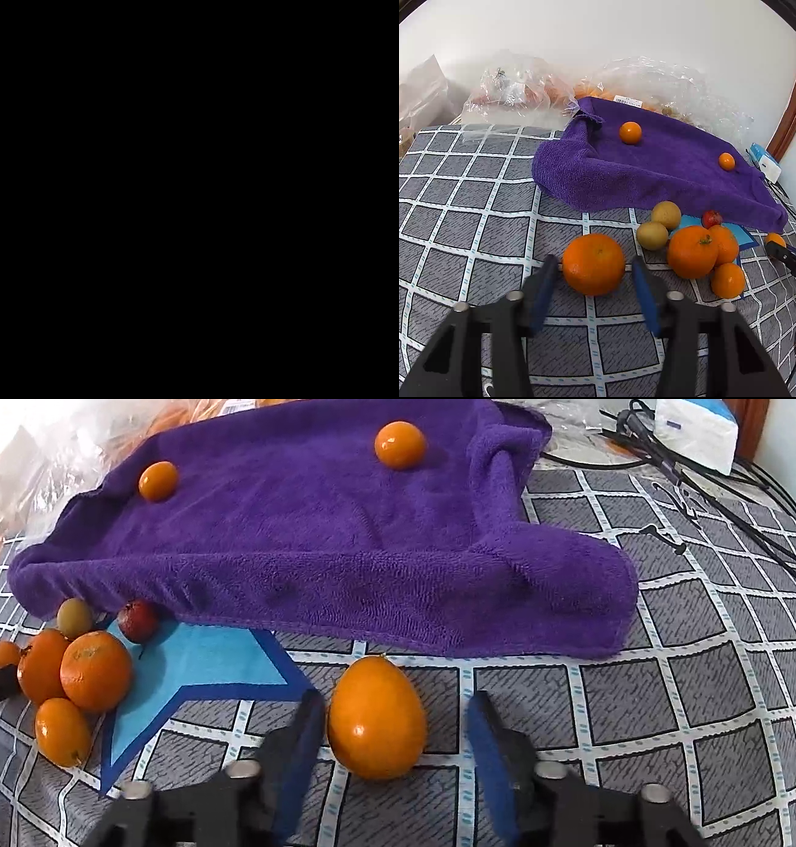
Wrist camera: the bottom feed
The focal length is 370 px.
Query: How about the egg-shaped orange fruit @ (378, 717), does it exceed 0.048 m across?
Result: No.
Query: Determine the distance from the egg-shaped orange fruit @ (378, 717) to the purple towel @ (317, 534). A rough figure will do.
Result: 0.12 m.
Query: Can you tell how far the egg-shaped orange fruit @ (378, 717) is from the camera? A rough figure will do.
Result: 0.10 m.
